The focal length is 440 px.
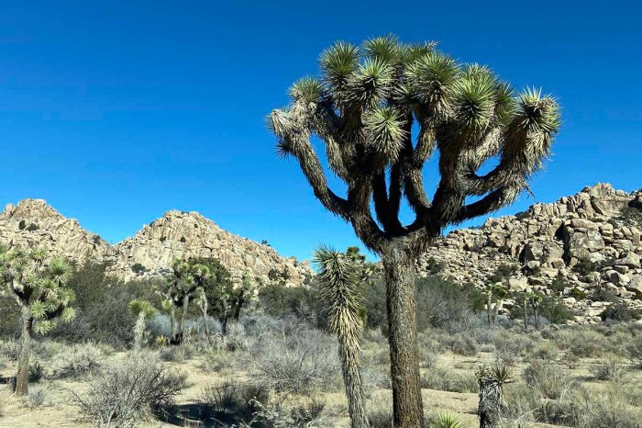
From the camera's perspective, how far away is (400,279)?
6.90 m

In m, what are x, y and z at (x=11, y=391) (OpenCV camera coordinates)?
(-7.23, 4.14, 10.18)

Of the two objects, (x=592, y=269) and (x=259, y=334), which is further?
(x=592, y=269)

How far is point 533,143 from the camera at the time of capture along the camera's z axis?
21.4 ft

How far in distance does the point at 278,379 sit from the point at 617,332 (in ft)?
65.6

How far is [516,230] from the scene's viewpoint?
5419cm

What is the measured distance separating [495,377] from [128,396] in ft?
19.0

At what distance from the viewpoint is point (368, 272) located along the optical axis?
2425 cm

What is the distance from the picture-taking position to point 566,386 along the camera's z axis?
8.41 meters

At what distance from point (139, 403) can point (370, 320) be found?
18815 millimetres

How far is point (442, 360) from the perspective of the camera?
51.9ft

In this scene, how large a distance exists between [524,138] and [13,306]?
72.5 feet

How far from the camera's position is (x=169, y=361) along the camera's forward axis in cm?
1650

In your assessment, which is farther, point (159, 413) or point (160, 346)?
point (160, 346)

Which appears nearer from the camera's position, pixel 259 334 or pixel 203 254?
pixel 259 334

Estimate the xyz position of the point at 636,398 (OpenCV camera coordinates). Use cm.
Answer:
(615, 359, 852)

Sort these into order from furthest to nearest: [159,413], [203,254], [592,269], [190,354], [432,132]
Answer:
[203,254], [592,269], [190,354], [159,413], [432,132]

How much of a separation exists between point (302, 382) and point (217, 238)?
56.1 m

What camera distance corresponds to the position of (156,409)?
8.69m

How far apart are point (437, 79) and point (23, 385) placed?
1096cm

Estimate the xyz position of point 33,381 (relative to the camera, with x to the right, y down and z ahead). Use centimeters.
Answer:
(-770, 448, 1168)

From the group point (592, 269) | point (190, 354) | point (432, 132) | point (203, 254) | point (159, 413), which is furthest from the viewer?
point (203, 254)

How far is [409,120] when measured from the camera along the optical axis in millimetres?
7664
